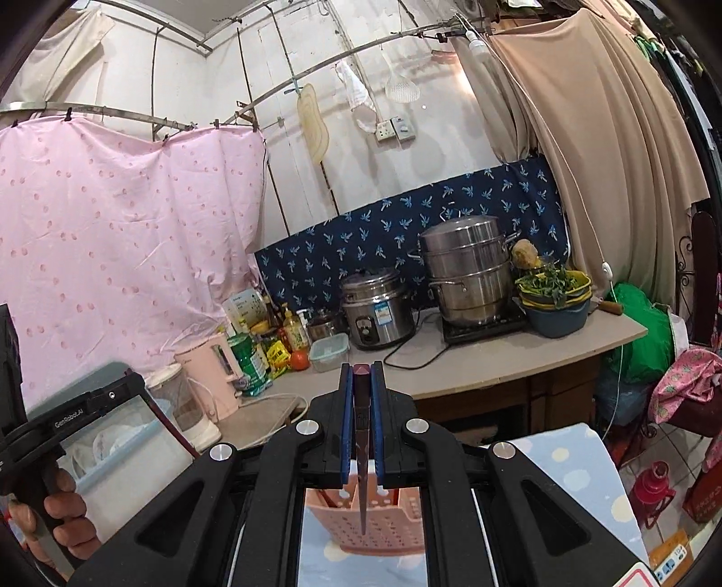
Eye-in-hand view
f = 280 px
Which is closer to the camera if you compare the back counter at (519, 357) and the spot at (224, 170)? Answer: the back counter at (519, 357)
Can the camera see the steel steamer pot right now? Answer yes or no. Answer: yes
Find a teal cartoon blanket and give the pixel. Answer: teal cartoon blanket not found
